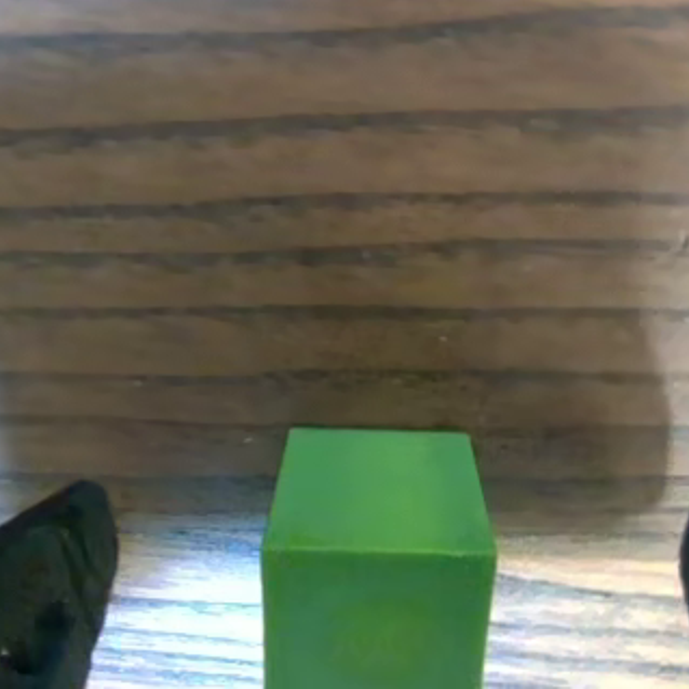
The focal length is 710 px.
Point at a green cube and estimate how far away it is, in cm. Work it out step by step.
Location: (379, 556)
Edge pixels: (262, 558), (495, 558)
Size in the image = 495 - 262 = 233 px
Actual size ≈ 2.6 cm
Distance from the camera = focal length · actual size / size in the image = 710 · 2.6 / 233 = 7.9 cm
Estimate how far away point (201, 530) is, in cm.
10.9
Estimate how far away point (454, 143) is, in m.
0.093
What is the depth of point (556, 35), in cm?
8.9
